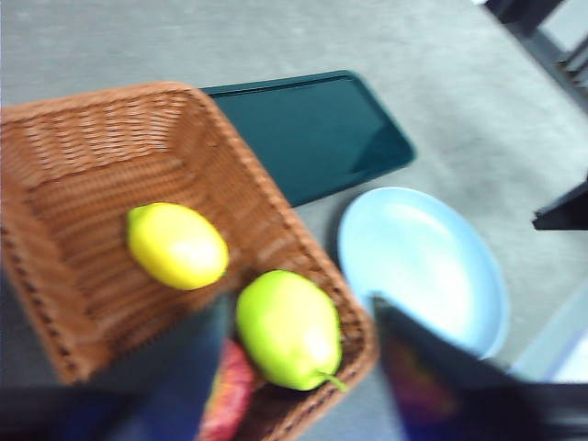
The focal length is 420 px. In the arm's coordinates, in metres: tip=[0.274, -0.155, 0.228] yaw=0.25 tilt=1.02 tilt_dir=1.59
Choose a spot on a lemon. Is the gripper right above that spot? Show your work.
Lemon: pixel (176, 246)
Where the gripper would land: (193, 424)
Offset right in the image ~ -0.037 m
Offset up in the image ~ 0.103 m
Image right, in the arm's axes = (cos(yaw), sin(yaw)) = (cos(0.25), sin(0.25)) = (0.969, 0.247)
Image up, in the arm's axes = (-sin(yaw), cos(yaw)) = (-0.247, 0.969)
Move = offset right * image right + offset up * image up = -0.037 * (0.969, 0.247) + 0.103 * (-0.247, 0.969) = (-0.061, 0.091) m
Target = tip + move = (0.274, -0.155) + (-0.061, 0.091) = (0.213, -0.064) m
Distance to move = sqrt((-0.061)**2 + 0.091**2) = 0.110 m
Lined up (within 0.02 m)? 0.110 >= 0.02, so no
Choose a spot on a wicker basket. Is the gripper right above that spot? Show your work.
Wicker basket: pixel (83, 138)
Where the gripper would land: (193, 424)
Offset right in the image ~ -0.125 m
Offset up in the image ~ 0.200 m
Image right, in the arm's axes = (cos(yaw), sin(yaw)) = (cos(0.25), sin(0.25)) = (0.969, 0.247)
Image up, in the arm's axes = (-sin(yaw), cos(yaw)) = (-0.247, 0.969)
Move = offset right * image right + offset up * image up = -0.125 * (0.969, 0.247) + 0.200 * (-0.247, 0.969) = (-0.171, 0.163) m
Target = tip + move = (0.274, -0.155) + (-0.171, 0.163) = (0.103, 0.008) m
Distance to move = sqrt((-0.171)**2 + 0.163**2) = 0.236 m
Lined up (within 0.02 m)? 0.236 >= 0.02, so no
